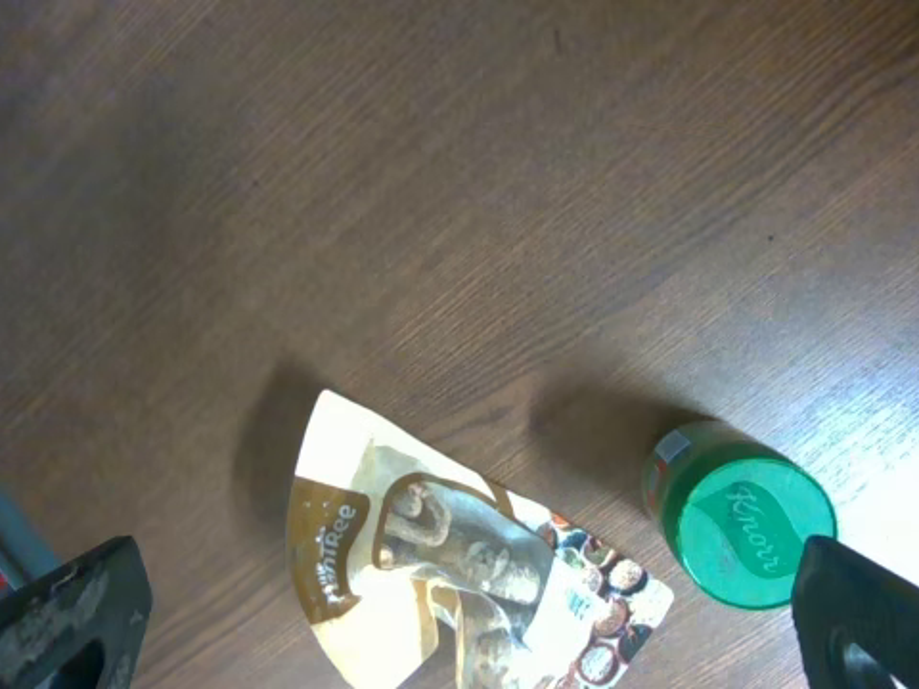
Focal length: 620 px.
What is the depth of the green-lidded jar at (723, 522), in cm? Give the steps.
True span ≈ 6.2 cm
Edges: (688, 572), (774, 450)
Span in the image = √((774 - 688)² + (572 - 450)²) = 149 px
Depth = focal length · true span / span in the image = 620 · 6.2 / 149 = 25.8 cm
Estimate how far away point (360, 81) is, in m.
0.338
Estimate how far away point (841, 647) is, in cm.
8.3
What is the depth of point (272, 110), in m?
0.343
